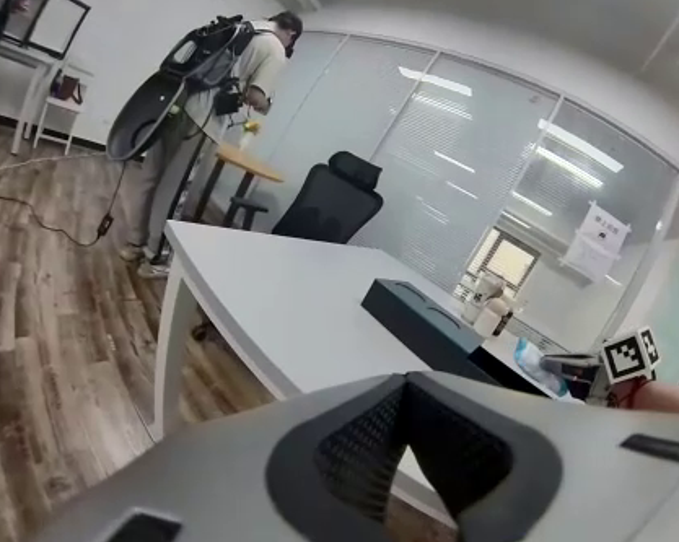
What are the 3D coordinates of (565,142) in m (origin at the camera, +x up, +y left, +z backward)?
(0.902, -1.540, -1.113)

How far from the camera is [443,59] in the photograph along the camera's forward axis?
4.968 feet

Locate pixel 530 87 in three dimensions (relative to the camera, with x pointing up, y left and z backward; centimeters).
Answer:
(140.4, -137.2, -119.1)

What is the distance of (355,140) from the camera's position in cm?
192.8

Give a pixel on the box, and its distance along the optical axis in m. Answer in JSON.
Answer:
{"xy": [424, 314], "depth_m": 0.432}

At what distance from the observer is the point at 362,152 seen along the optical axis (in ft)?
6.22

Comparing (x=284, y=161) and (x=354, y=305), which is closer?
(x=354, y=305)

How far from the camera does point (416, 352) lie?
42.3 centimetres

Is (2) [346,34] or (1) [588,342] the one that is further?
(2) [346,34]

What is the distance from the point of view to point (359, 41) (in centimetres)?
192.0

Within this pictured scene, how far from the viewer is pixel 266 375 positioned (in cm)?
27.5

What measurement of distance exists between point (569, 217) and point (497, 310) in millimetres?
1214

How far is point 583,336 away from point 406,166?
71.28 inches

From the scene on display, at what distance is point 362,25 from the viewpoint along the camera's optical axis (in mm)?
1881

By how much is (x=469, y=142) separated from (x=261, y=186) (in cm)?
202.3

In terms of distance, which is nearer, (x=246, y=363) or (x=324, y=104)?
(x=246, y=363)

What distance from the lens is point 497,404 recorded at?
0.07 meters

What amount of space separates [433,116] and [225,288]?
195.7 cm
